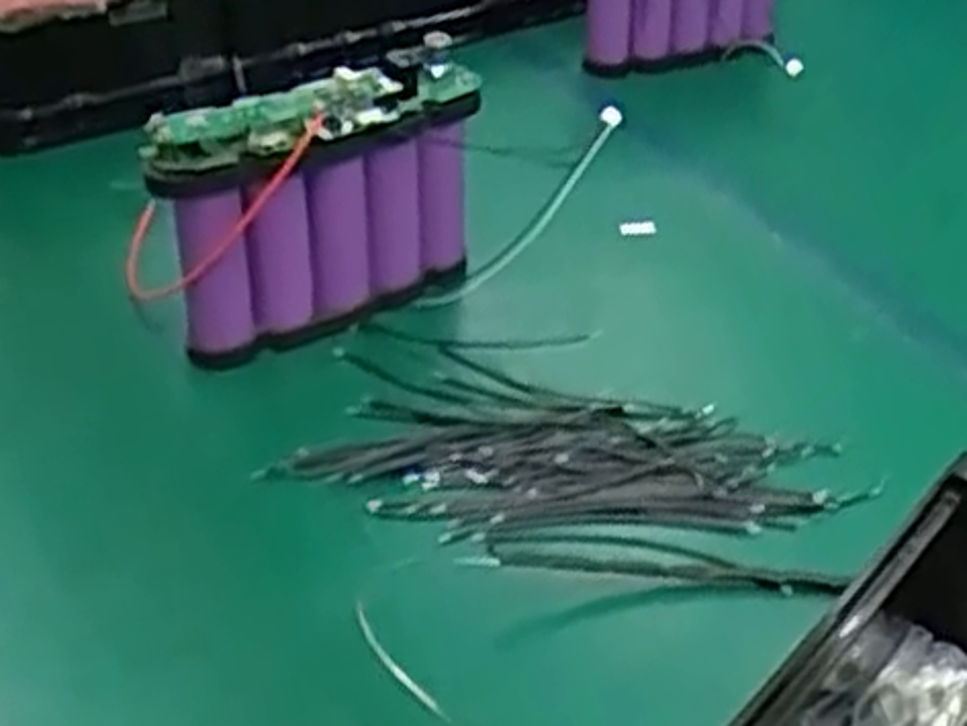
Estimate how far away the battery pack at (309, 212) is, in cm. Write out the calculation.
Opposite edges: (145, 189), (480, 103)
Physical size: about 11.9 cm
Size in pixels = sqrt((480 - 145)^2 + (189 - 103)^2) = 346 px
Focal length: about 1380 px
Distance = focal length * physical size / size in pixels = 1380 * 11.9 / 346 = 47.5 cm
